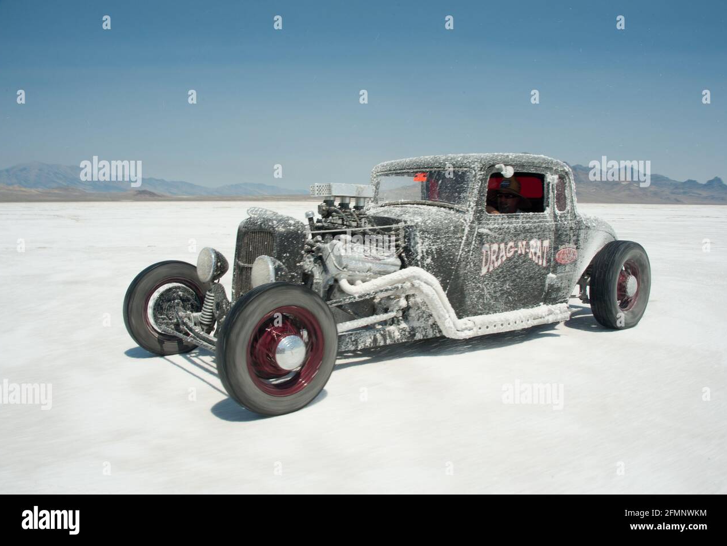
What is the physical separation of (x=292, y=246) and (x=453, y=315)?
1.53 m

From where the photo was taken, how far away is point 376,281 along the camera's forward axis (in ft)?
15.1

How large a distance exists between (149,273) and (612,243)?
4828mm

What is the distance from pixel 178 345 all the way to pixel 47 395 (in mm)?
1228

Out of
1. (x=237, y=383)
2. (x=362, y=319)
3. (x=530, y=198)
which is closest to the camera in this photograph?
(x=237, y=383)

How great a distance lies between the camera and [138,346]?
215 inches

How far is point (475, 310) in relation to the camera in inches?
203

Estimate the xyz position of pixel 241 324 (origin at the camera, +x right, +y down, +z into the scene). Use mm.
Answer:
(-749, 317, 3487)

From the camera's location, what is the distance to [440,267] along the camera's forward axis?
4.92 metres

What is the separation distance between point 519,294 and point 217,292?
2.80 meters

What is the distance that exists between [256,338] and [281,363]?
239 millimetres

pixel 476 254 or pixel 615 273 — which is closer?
pixel 476 254

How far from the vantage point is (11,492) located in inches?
109

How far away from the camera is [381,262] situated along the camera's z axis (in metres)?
4.81

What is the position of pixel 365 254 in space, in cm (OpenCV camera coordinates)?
(2, -16, 475)

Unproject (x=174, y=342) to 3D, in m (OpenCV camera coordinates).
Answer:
(-1.71, 0.63, 5.12)

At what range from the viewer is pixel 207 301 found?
479 centimetres

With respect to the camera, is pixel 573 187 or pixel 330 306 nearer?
pixel 330 306

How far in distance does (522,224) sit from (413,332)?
1.51 m

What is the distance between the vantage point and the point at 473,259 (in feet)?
16.6

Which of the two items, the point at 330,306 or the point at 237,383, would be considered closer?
the point at 237,383

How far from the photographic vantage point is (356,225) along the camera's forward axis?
4.95m
